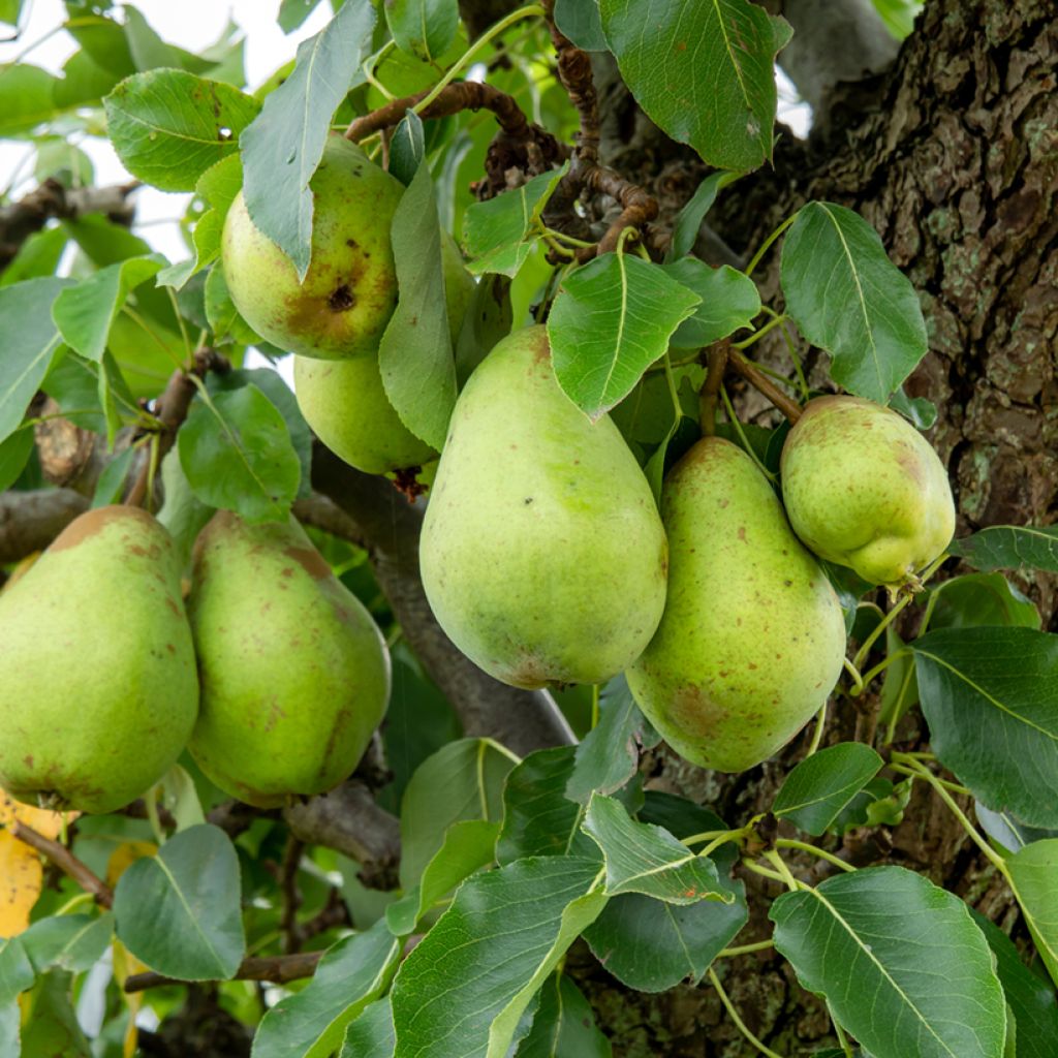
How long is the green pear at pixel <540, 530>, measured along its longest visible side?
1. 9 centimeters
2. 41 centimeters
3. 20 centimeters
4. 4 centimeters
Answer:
1.
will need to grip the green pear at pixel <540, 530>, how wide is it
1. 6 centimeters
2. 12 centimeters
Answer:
1.
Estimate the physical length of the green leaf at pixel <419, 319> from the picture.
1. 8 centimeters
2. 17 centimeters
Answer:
1.
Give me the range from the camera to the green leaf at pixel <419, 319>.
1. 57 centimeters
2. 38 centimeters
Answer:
1.
